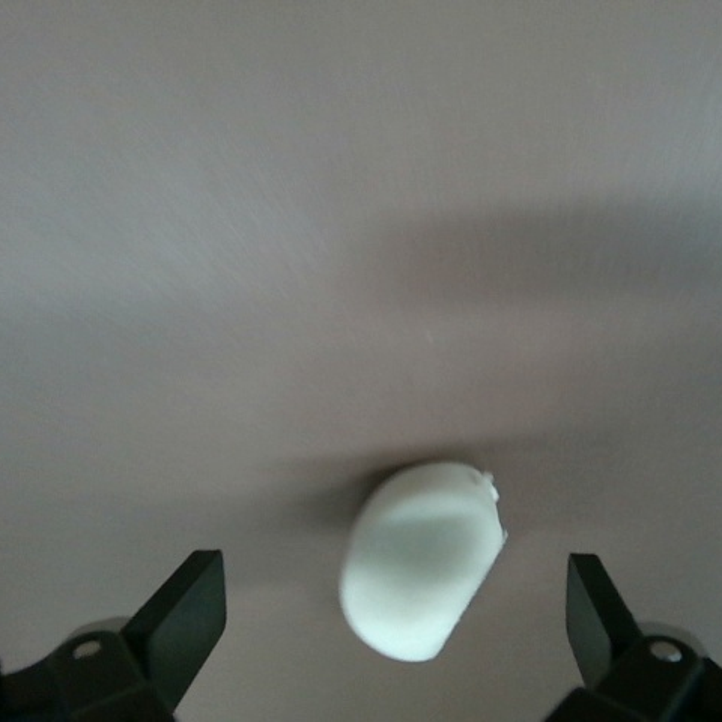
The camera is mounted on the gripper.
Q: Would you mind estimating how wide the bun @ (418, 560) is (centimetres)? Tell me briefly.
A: 4.8 cm or so.
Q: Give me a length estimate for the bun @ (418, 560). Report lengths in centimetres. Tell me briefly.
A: My estimate is 7.0 cm.
